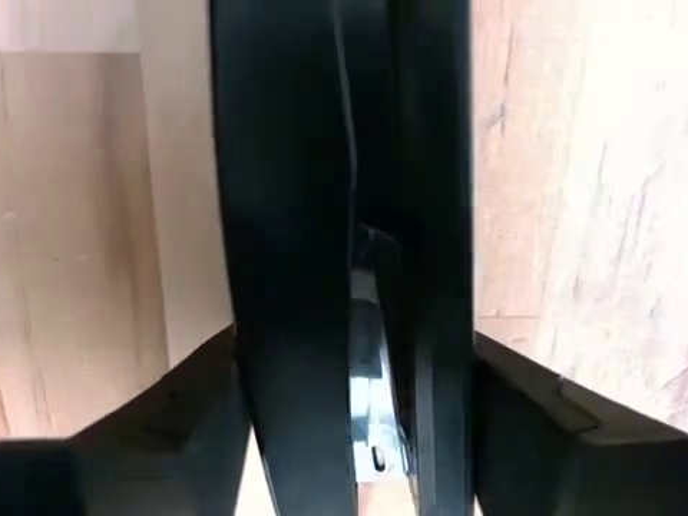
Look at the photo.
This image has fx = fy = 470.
- viewer distance to the surface at (230, 169): 6.4 cm
- nearest pick (the surface at (129, 419), the surface at (89, 195)): the surface at (129, 419)
- distance from camera to the surface at (280, 379): 7.6 cm
